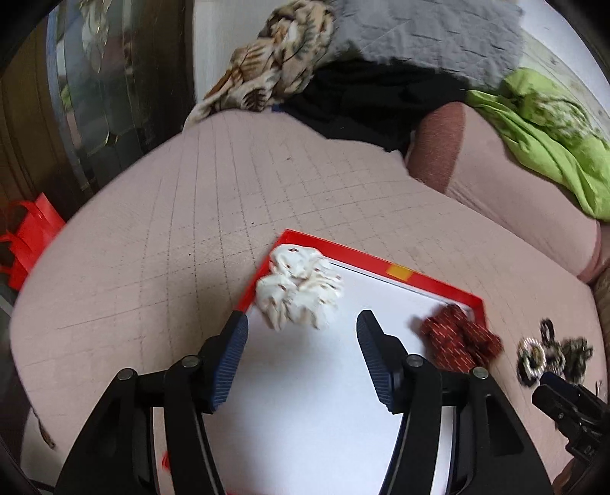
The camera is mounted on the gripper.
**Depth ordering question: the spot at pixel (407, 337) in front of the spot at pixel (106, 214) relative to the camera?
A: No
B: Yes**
B: Yes

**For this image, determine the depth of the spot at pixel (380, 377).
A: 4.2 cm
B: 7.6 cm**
B: 7.6 cm

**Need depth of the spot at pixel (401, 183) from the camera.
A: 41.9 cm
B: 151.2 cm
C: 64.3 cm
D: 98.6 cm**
A: 41.9 cm

